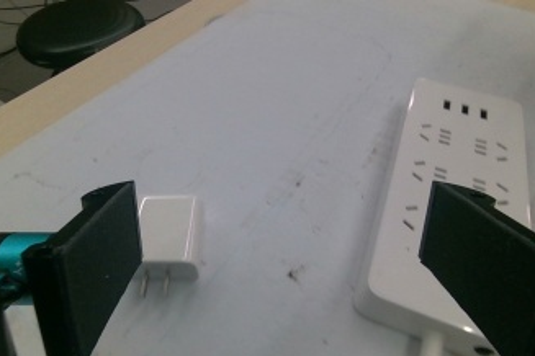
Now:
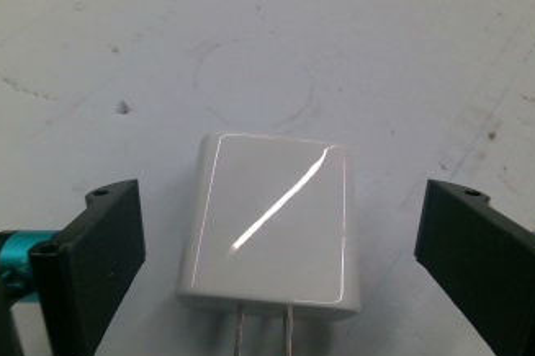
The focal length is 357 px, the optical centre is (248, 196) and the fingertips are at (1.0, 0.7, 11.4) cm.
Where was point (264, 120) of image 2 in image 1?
[172, 188]
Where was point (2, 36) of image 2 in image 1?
[35, 159]
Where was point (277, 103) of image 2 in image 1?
[180, 179]
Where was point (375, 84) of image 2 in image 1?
[236, 163]
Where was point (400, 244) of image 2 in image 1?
[237, 243]
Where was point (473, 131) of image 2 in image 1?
[288, 182]
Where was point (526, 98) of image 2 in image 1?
[322, 161]
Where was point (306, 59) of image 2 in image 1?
[199, 154]
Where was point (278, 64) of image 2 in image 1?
[183, 158]
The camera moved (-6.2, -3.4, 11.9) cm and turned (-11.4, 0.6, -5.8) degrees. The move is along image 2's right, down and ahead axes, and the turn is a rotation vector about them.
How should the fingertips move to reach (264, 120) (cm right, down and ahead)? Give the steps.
Same point in image 1: (172, 188)
Lens distortion: small
Corrected for the turn = (172, 188) rotated by (11.4, -0.6, 5.8) degrees = (171, 107)
Parallax in x = 171 − 264 = -93 px
Pixels from centre = 171 − 248 = -77 px
Depth = (focal length × move right − pixels from centre × move ahead) ÷ parallax = (357 × (-6.2) − (-77) × 11.9) ÷ (-93) = (-2213.4 − (-916.3)) ÷ (-93) = -1297.1 ÷ (-93) = 13.9 cm
Right of the camera = (x − centre x) × depth ÷ focal length = (264 − 248) × 13.9 ÷ 357 = 0.6 cm
Down from the camera = (y − centre y) × depth ÷ focal length = (120 − 196) × 13.9 ÷ 357 = -3.0 cm
From the fingertips = (right, down, depth) − fingertips = (0.6, -3.0, 13.9) − (1.0, 0.7, 11.4) = (-0.4, -3.7, 2.5) cm
Between the fingers? no
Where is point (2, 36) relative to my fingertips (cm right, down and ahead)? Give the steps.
Same point in image 1: (35, 159)
Lens distortion: small
Corrected for the turn = (35, 159) rotated by (11.4, -0.6, 5.8) degrees = (28, 61)
Parallax in x = 28 − 2 = 26 px
Pixels from centre = 28 − 248 = -220 px
Depth = (focal length × move right − pixels from centre × move ahead) ÷ parallax = (357 × (-6.2) − (-220) × 11.9) ÷ 26 = (-2213.4 − (-2618)) ÷ 26 = 404.6 ÷ 26 = 15.6 cm
Right of the camera ≈ -11.0 cm
Down from the camera ≈ -7.1 cm
From the fingertips = (right, down, depth) − fingertips = (-11.0, -7.1, 15.6) − (1.0, 0.7, 11.4) = (-12.0, -7.8, 4.2) cm
Between the fingers? no
